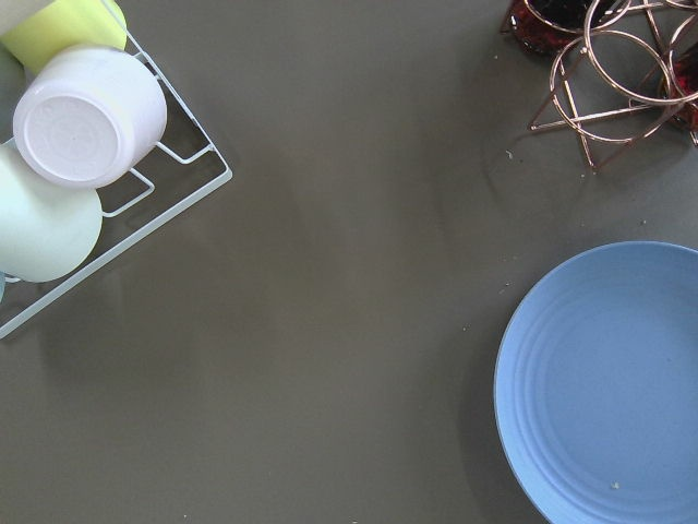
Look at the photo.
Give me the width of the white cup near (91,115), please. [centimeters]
Approximately 6.7 centimeters.
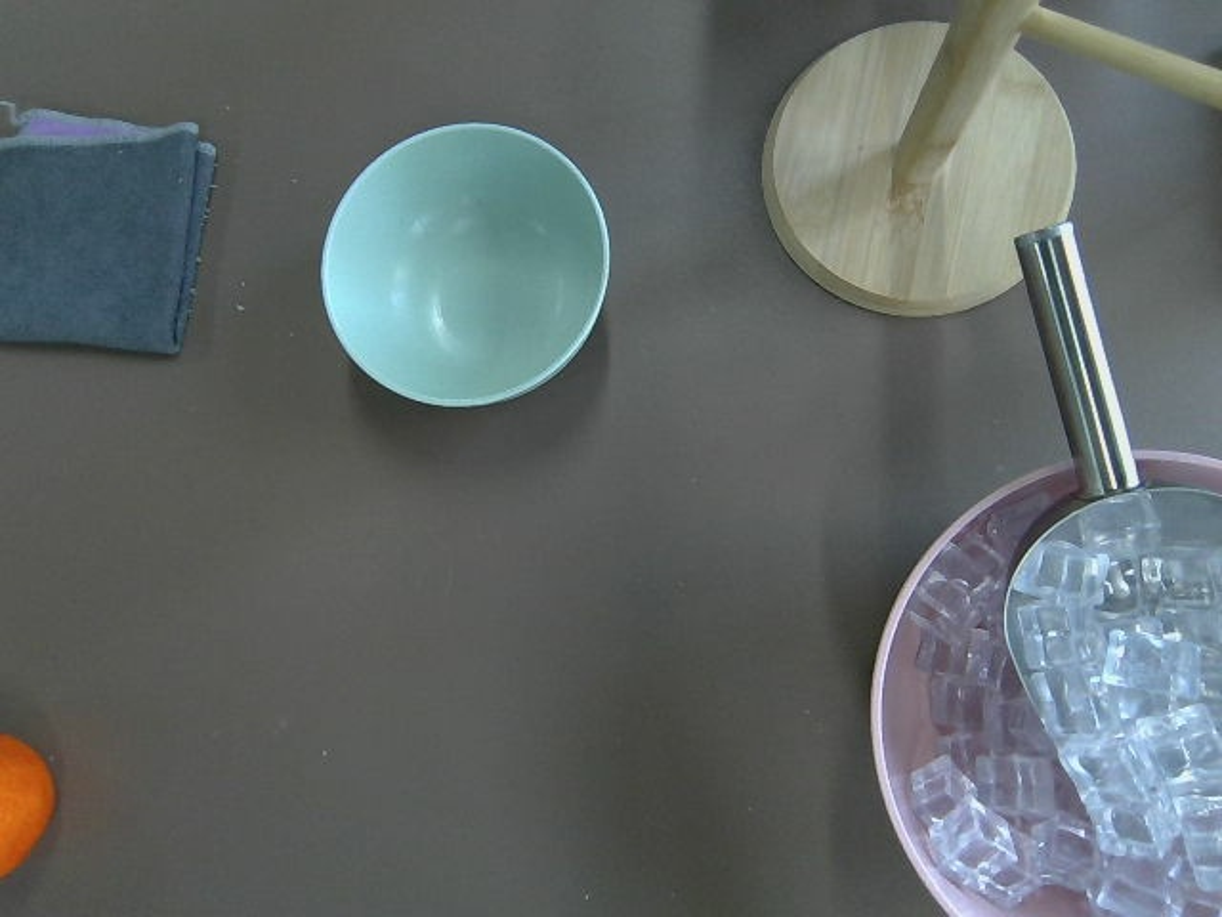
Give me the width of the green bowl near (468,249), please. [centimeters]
Approximately 13.4 centimeters.
